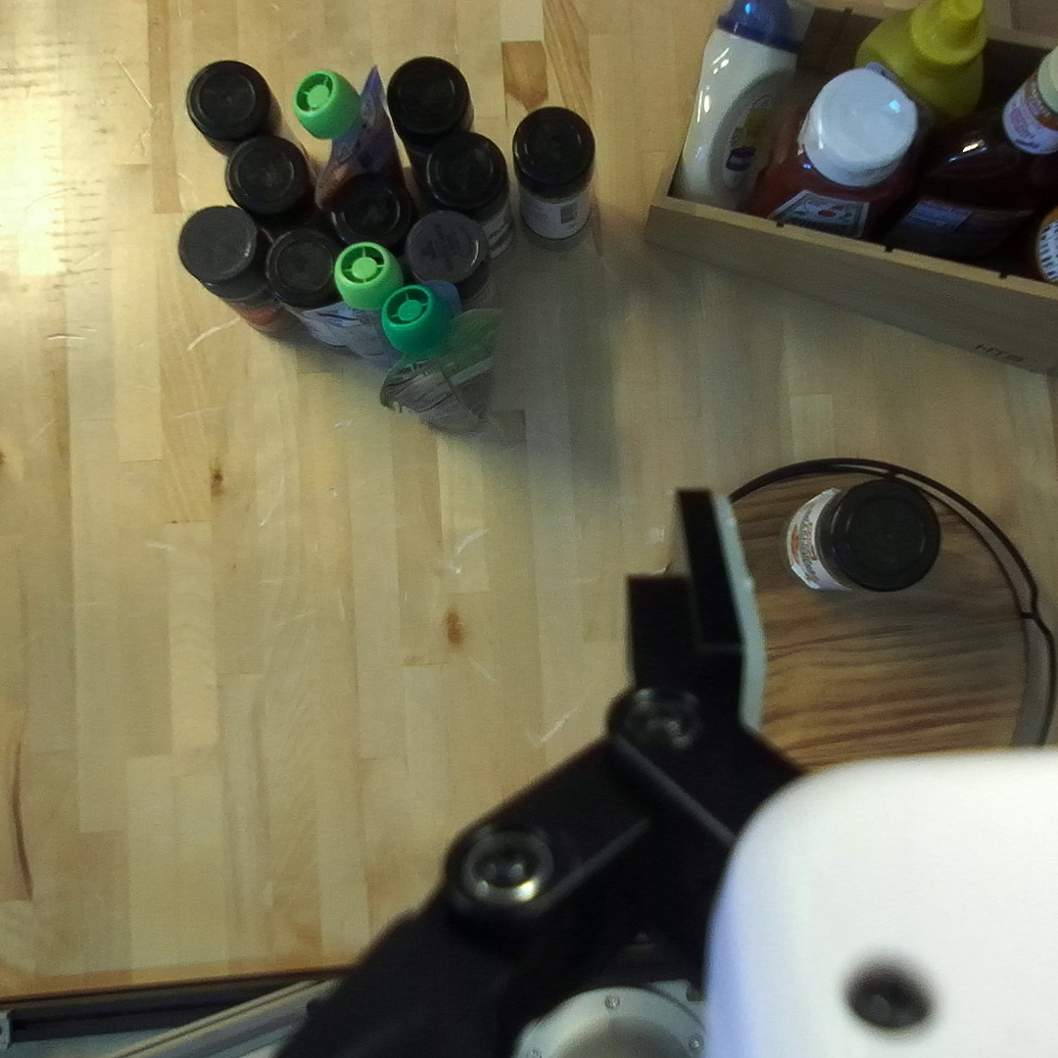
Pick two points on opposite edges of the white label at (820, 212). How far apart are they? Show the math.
Actual size ~ 4.9 cm
Edge pixels: (781, 205), (866, 221)
Size in pixels = sqrt((866 - 781)**2 + (221 - 205)**2) = 86 px
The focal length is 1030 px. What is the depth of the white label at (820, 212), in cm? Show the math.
Depth = focal length * actual size / size in pixels = 1030 * 4.9 / 86 = 58.7 cm
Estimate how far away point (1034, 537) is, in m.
0.65
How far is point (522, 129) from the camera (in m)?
0.56
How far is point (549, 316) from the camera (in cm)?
65.5
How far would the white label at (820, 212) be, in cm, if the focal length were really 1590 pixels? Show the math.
Depth = focal length * actual size / size in pixels = 1590 * 4.9 / 86 = 90.6 cm
